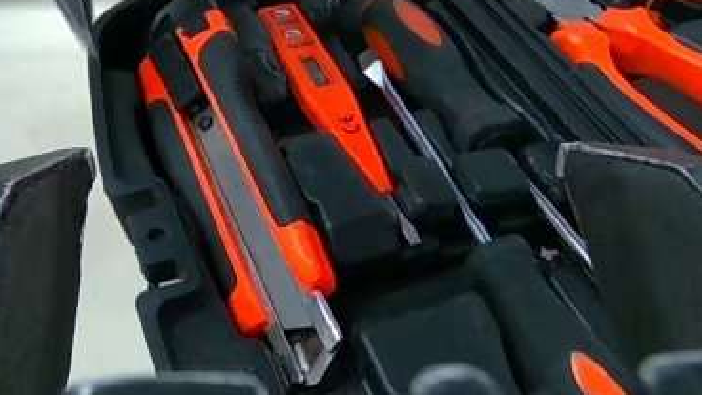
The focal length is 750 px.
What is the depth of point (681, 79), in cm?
25.5
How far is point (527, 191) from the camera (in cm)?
22.0
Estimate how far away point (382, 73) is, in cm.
26.2
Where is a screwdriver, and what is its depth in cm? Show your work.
Location: (220, 155)
Edge pixels: (191, 213), (288, 173)
Size in pixels = √((288 − 191)² + (213 − 173)²) = 105 px
Physical size ≈ 3.1 cm
Depth = focal length × physical size / size in pixels = 750 × 3.1 / 105 = 22.1 cm
